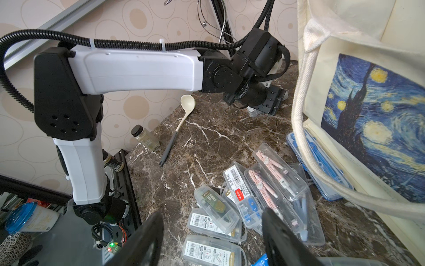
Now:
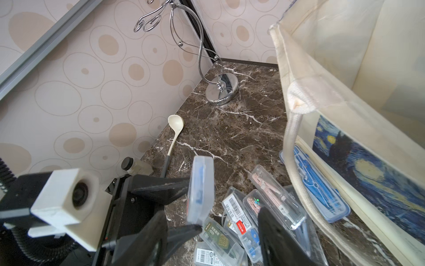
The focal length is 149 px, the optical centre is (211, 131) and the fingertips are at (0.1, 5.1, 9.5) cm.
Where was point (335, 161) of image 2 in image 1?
[343, 131]
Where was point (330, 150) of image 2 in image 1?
[339, 120]
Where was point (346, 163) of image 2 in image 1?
[354, 130]
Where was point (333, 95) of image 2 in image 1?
[348, 27]
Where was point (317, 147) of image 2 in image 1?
[325, 120]
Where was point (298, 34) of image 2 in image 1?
out of view
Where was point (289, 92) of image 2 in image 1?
[306, 29]
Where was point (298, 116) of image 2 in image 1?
[312, 54]
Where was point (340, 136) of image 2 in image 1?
[351, 98]
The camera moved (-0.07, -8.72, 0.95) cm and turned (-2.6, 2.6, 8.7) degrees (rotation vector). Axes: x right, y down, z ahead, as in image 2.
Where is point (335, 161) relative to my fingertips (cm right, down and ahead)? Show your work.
Match in image 1: (343, 131)
Lens distortion: small
Corrected for the turn = (343, 131) rotated by (2.6, -2.6, -8.7) degrees = (330, 106)
Shift in y = 106 − 161 = -55 px
Pixels from centre = 106 − 131 = -25 px
Depth = (focal length × move down − pixels from centre × move ahead) / shift = (149 × (-8.72) − (-25) × 0.95) / (-55) = (-1299.28 − (-23.75)) / (-55) = -1275.53 / (-55) = 23.2 cm
Right of the camera ≈ 19.4 cm
Down from the camera ≈ 4.3 cm
From the fingertips = (right, down, depth) − fingertips = (19.4, 4.3, 23.2) − (0.1, 5.1, 9.5) = (19.3, -0.8, 13.7) cm
Between the fingers? no
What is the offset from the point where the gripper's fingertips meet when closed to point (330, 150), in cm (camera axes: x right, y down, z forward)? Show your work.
Match in image 1: (339, 120)
Lens distortion: small
Corrected for the turn = (339, 120) rotated by (2.6, -2.6, -8.7) degrees = (325, 96)
Shift in y = 96 − 150 = -54 px
Pixels from centre = 96 − 131 = -35 px
Depth = (focal length × move down − pixels from centre × move ahead) / shift = (149 × (-8.72) − (-35) × 0.95) / (-54) = (-1299.28 − (-33.25)) / (-54) = -1266.03 / (-54) = 23.4 cm
Right of the camera ≈ 18.8 cm
Down from the camera ≈ 2.8 cm
From the fingertips = (right, down, depth) − fingertips = (18.8, 2.8, 23.4) − (0.1, 5.1, 9.5) = (18.7, -2.3, 13.9) cm
Between the fingers? no
